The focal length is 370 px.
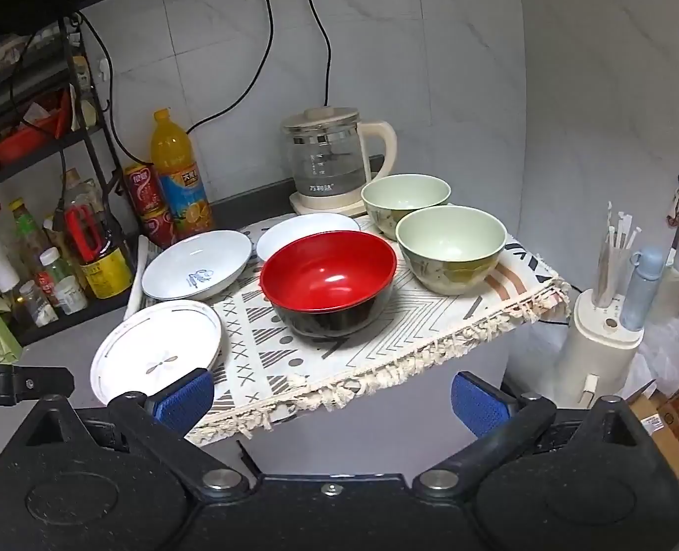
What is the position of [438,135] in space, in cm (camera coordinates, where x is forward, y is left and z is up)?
(92.5, -26.9, 38.1)

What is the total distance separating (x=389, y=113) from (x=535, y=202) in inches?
24.85

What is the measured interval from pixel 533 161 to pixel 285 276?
99.3 centimetres

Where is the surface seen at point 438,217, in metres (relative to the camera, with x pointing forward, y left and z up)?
(0.539, -0.149, 0.088)

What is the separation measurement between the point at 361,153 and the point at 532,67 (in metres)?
0.723

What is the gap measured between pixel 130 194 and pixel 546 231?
1.224m

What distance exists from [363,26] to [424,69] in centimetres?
19.8

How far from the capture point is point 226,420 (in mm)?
379

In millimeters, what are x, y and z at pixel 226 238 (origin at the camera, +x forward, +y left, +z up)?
(649, 204, 68)

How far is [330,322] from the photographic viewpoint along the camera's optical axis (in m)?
0.393

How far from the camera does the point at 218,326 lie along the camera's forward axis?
44.9cm

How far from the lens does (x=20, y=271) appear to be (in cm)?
51.4

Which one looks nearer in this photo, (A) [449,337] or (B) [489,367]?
(A) [449,337]

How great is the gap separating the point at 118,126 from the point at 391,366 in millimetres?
678

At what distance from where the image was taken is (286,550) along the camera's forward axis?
4.0 centimetres

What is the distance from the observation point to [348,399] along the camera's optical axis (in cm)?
41.3

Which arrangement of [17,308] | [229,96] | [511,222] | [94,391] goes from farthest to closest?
[511,222]
[229,96]
[17,308]
[94,391]

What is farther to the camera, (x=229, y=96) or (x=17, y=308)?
(x=229, y=96)

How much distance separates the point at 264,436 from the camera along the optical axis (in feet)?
1.477

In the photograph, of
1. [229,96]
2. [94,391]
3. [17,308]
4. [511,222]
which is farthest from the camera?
[511,222]

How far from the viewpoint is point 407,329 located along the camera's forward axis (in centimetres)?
44.8

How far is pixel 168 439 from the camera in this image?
0.065 metres
